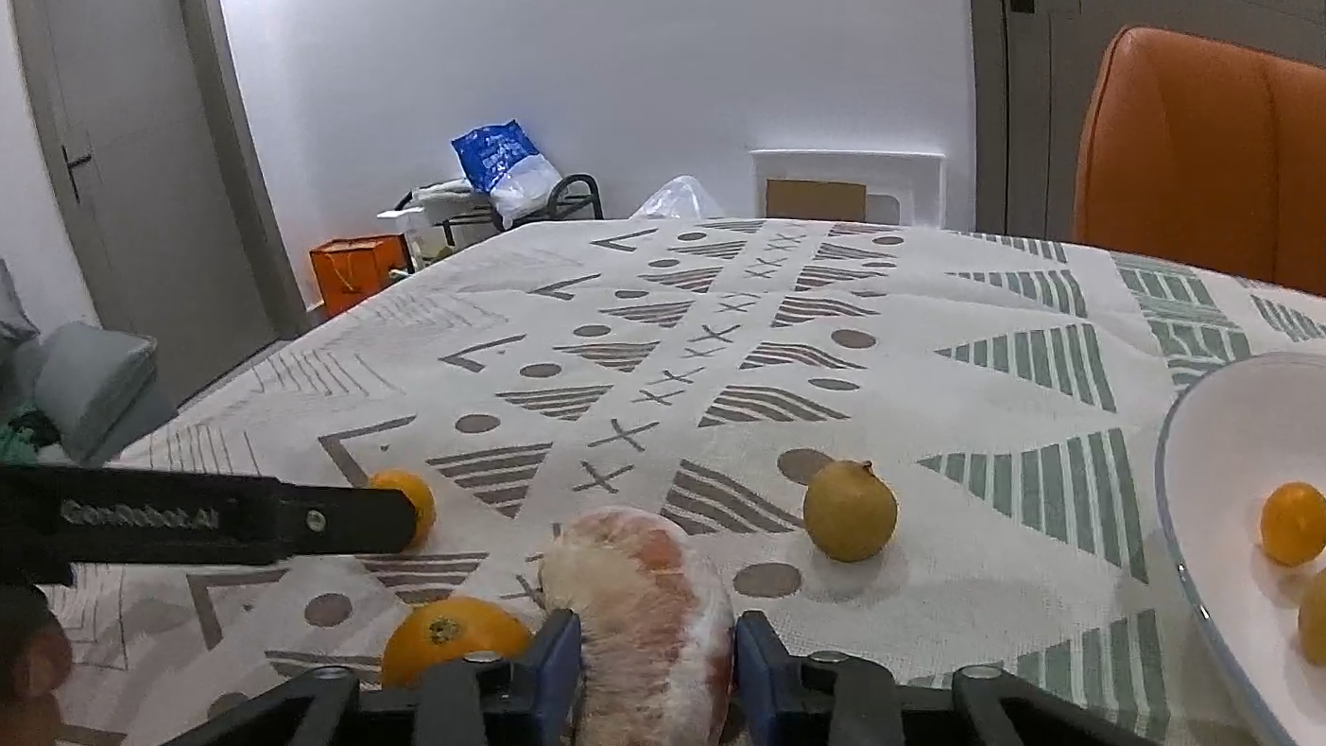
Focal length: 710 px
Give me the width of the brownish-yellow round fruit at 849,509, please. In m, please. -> 0.025 m
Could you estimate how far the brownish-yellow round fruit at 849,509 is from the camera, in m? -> 0.176 m
